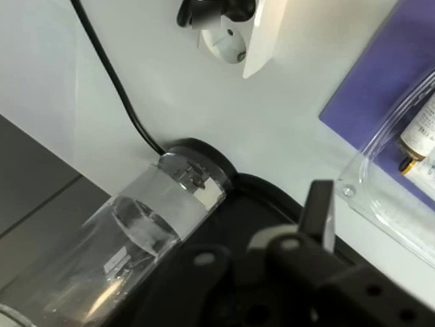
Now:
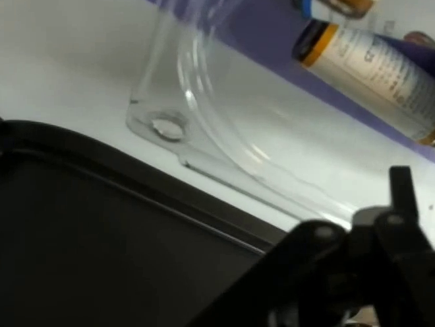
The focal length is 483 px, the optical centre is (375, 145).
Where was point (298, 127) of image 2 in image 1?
[392, 200]
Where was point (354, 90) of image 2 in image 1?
[420, 184]
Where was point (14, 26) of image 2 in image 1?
[272, 137]
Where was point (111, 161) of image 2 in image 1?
[290, 207]
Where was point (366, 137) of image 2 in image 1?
[425, 209]
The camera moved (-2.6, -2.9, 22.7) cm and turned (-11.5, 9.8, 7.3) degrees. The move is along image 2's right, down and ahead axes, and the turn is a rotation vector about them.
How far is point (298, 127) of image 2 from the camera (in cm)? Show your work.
In image 1: (392, 200)
Lens distortion: small
Without the rotation = (392, 200) rotated by (11.5, -9.8, -7.3) degrees = (310, 105)
Parallax in y = 105 - 127 = -22 px
Pixels from centre = 105 - 145 = -40 px
Depth = (focal length * move down - pixels from centre * move ahead) / parallax = (483 * (-2.9) - (-40) * 22.7) / (-22) = (-1400.7 - (-908)) / (-22) = -492.7 / (-22) = 22.4 cm
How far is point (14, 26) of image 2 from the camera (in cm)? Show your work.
In image 1: (272, 137)
Lens distortion: small
Without the rotation = (272, 137) rotated by (11.5, -9.8, -7.3) degrees = (171, 55)
Parallax in x = 171 - 14 = 157 px
Pixels from centre = 171 - 375 = -204 px
Depth = (focal length * move right - pixels from centre * move ahead) / parallax = (483 * (-2.6) - (-204) * 22.7) / 157 = (-1255.8 - (-4630.8)) / 157 = 3375 / 157 = 21.5 cm
